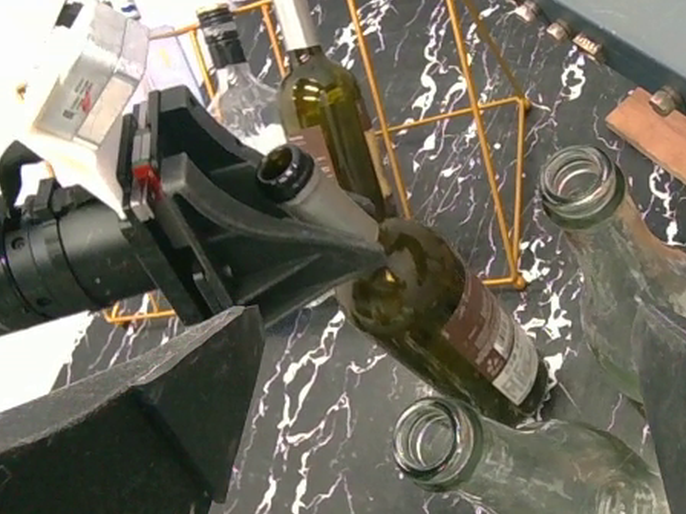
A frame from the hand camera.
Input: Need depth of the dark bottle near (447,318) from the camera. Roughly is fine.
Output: The dark bottle near (447,318) lies at roughly 384 mm from the camera.
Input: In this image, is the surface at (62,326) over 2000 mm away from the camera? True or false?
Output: False
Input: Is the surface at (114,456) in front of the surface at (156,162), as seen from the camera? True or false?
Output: True
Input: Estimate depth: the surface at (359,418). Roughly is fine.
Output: In camera coordinates, the surface at (359,418) has a depth of 599 mm.
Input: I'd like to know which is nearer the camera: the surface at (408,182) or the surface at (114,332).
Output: In this photo, of the surface at (408,182) and the surface at (114,332), the one closer to the camera is the surface at (408,182).
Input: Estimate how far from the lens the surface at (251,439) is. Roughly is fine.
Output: The distance from the camera to the surface at (251,439) comes out to 657 mm.
